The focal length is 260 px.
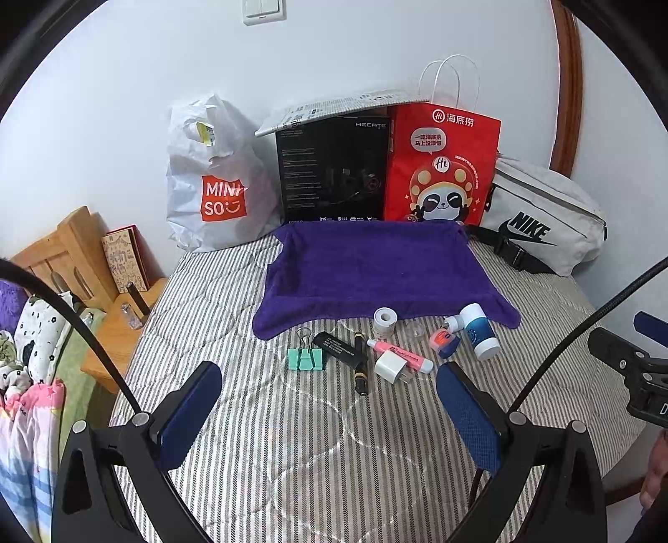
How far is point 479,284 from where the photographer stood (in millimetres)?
367

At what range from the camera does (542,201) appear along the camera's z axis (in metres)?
0.377

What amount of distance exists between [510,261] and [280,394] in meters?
0.496

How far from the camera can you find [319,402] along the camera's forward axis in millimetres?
271

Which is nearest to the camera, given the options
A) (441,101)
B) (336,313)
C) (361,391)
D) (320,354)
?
(361,391)

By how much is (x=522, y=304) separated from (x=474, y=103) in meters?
0.452

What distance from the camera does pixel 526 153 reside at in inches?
18.45

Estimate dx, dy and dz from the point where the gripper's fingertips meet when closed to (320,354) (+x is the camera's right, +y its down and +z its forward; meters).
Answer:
(-0.010, 0.042, 0.169)

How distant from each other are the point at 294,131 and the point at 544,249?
56.7 centimetres

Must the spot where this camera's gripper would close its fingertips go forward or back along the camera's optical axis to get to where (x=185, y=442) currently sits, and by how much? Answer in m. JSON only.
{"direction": "back", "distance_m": 0.061}

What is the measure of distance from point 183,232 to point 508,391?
2.037 feet

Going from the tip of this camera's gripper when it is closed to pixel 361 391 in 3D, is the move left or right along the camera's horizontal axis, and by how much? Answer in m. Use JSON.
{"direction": "right", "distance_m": 0.035}

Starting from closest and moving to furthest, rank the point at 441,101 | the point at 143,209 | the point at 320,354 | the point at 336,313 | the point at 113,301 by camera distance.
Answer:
the point at 320,354, the point at 336,313, the point at 441,101, the point at 143,209, the point at 113,301

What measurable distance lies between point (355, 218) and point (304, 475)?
0.470 metres

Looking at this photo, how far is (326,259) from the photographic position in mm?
450

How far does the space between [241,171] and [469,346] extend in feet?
1.450

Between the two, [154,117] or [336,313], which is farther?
[154,117]

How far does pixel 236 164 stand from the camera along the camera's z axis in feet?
1.184

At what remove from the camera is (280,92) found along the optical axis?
0.418 metres

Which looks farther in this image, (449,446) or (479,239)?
(479,239)

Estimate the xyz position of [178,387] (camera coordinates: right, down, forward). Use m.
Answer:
(-0.200, 0.128, 0.278)

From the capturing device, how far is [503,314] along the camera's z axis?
32.5cm

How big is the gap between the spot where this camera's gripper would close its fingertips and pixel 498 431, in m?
0.090

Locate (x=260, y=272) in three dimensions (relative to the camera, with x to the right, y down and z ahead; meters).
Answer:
(-0.122, -0.030, 0.439)

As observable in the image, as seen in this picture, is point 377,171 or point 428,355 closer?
point 428,355

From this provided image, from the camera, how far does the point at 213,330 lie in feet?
1.144

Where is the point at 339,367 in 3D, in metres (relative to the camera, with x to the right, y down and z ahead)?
(0.011, 0.094, 0.303)
